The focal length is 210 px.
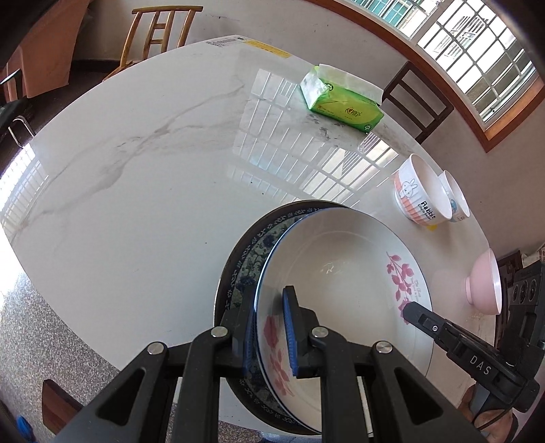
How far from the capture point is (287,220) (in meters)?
0.156

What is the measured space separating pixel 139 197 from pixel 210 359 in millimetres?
151

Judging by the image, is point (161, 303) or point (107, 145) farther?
point (107, 145)

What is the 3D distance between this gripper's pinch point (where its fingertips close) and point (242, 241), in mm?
36

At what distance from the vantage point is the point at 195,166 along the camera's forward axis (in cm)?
18.4

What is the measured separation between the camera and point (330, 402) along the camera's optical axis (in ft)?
0.144

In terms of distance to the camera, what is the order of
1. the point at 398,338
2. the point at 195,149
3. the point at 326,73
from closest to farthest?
the point at 398,338, the point at 195,149, the point at 326,73

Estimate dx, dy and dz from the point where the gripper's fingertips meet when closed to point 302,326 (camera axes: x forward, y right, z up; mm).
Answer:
(-48, 15, -4)

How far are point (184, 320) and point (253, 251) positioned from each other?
7.2 centimetres

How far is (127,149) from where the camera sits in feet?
0.544

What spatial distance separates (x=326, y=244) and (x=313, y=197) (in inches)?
3.10

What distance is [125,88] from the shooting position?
19.6cm

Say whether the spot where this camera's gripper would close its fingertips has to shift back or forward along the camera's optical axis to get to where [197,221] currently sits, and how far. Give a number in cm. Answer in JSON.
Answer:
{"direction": "forward", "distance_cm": 3.4}

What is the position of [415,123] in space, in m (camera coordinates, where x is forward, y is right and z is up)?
(0.771, 0.765, 0.586)

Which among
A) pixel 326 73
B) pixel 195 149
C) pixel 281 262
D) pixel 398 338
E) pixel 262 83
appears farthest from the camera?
pixel 262 83

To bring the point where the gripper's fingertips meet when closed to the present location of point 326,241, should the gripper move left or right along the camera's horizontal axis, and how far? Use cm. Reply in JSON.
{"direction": "right", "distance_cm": 4.4}

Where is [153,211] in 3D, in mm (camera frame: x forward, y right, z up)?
(155, -97, 20)

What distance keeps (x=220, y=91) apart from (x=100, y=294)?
289mm

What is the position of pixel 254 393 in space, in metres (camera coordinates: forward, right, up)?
(0.101, -0.009, -0.096)

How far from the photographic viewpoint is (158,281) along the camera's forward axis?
137mm

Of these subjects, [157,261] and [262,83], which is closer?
[157,261]

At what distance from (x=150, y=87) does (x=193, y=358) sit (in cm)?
33.2

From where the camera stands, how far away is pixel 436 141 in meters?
0.836

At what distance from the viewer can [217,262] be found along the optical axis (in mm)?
158

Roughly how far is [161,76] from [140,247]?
283 mm

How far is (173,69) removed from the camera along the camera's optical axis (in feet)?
0.793
